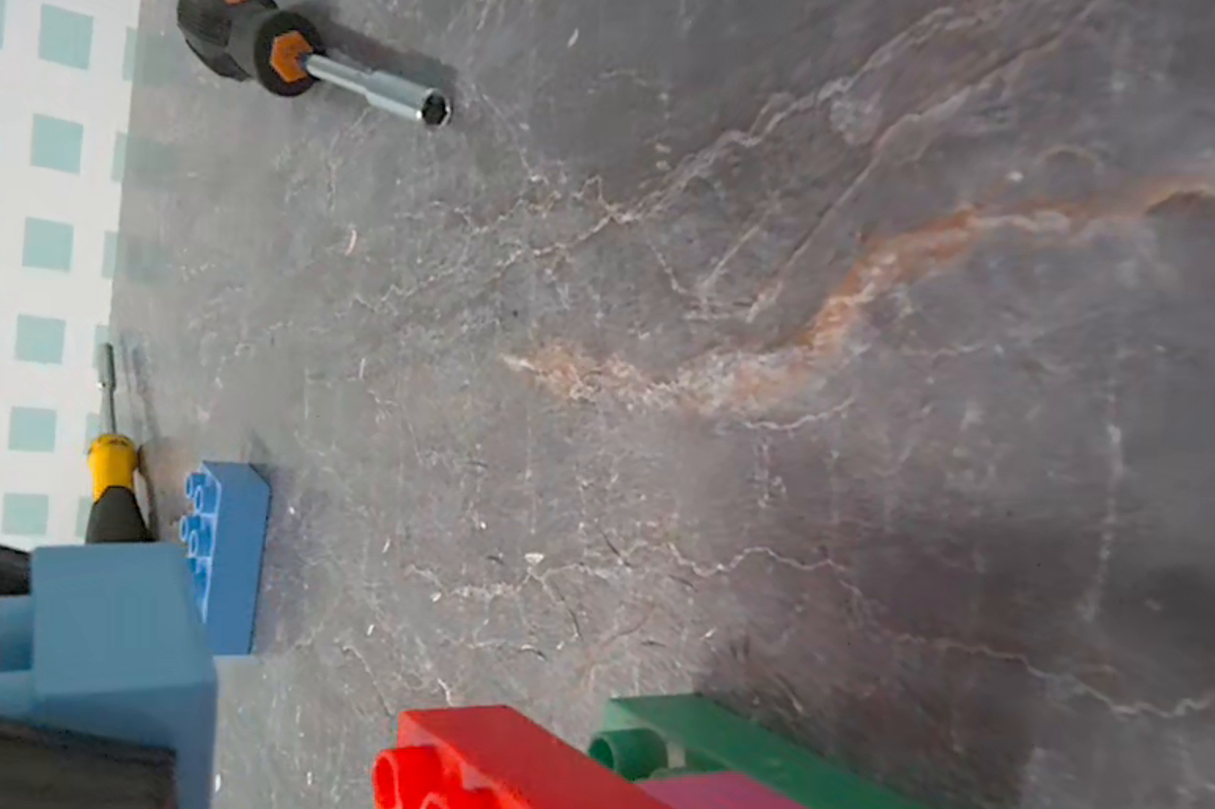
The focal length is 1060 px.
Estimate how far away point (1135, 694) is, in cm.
12.4
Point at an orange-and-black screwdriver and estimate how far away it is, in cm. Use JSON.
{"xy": [262, 44], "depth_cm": 35.1}
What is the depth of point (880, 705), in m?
0.155
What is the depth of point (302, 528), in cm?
36.8
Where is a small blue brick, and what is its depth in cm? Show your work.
Position in the image: (104, 660)
Opposite edges: (18, 721), (214, 728)
Apparent span = √((214 − 18)² + (728 − 721)²) = 196 px
Actual span ≈ 2.1 cm
Depth = focal length × actual span / apparent span = 1060 × 2.1 / 196 = 11.4 cm
